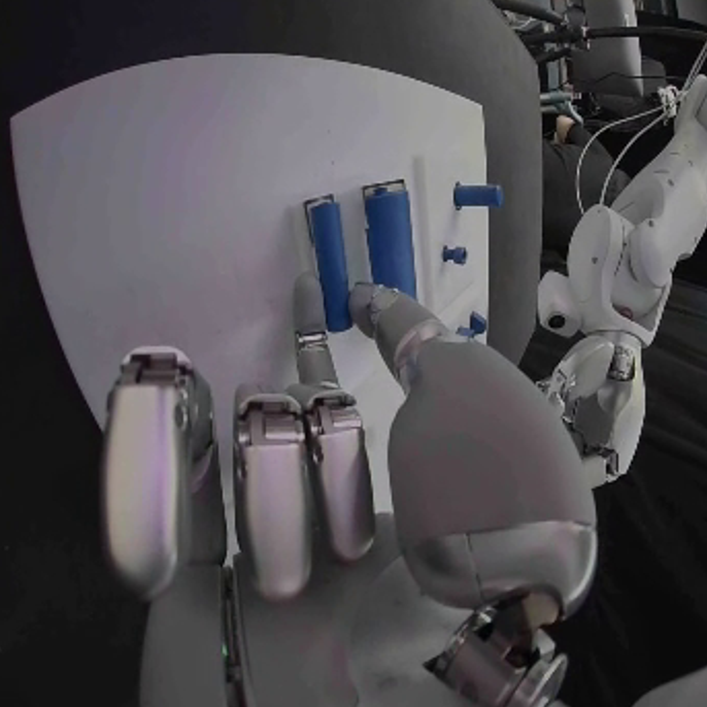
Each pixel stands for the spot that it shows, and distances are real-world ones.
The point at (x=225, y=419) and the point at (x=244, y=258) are 6.2 centimeters apart.
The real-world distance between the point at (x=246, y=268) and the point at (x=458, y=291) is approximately 21.3 centimeters.
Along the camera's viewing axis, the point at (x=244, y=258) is 11.9 centimeters out.
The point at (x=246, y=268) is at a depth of 12.1 centimeters.
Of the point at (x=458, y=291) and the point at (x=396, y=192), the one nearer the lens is the point at (x=396, y=192).
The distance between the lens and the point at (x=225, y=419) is 12.5 centimeters.
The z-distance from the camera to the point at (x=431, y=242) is 20.8 centimeters.
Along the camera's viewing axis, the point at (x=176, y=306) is 10.1 centimeters out.
